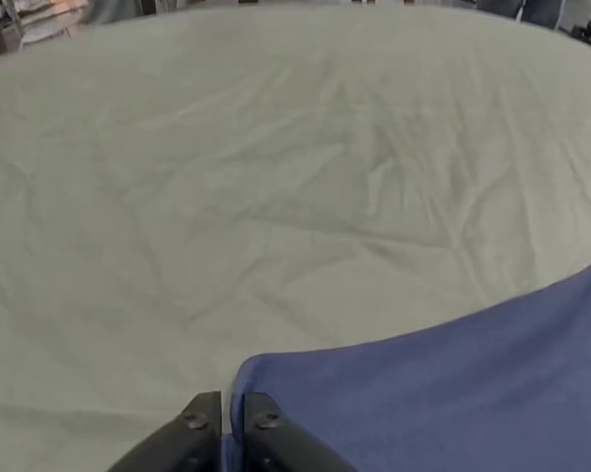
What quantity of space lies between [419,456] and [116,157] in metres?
0.26

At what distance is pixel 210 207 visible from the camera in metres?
0.20

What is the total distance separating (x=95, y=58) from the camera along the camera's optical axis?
1.202 feet

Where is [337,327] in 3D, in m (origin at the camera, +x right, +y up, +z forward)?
(0.020, -0.041, 0.156)

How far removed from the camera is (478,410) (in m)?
0.13

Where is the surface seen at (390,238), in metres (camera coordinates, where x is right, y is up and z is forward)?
(0.053, -0.001, 0.190)

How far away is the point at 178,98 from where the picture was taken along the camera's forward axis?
0.28 m

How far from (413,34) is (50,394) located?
0.56 metres

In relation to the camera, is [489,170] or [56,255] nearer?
[56,255]

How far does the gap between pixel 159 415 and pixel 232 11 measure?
581 mm

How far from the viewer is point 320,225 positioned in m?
0.19

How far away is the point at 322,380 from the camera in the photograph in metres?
0.13

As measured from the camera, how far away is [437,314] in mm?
155

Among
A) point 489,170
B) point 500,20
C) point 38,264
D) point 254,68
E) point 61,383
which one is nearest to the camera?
point 61,383

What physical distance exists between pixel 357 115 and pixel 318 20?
0.950 ft

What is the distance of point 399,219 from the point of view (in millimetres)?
199

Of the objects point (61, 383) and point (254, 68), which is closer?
point (61, 383)

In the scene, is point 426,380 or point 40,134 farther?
point 40,134

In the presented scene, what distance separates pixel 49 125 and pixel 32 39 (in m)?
1.27

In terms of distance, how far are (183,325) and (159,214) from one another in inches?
2.92

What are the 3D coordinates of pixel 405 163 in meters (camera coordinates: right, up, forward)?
(0.076, 0.049, 0.231)

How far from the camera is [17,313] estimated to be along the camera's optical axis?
0.14 m

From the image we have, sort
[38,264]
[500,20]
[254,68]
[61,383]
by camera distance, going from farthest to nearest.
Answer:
[500,20] > [254,68] > [38,264] > [61,383]
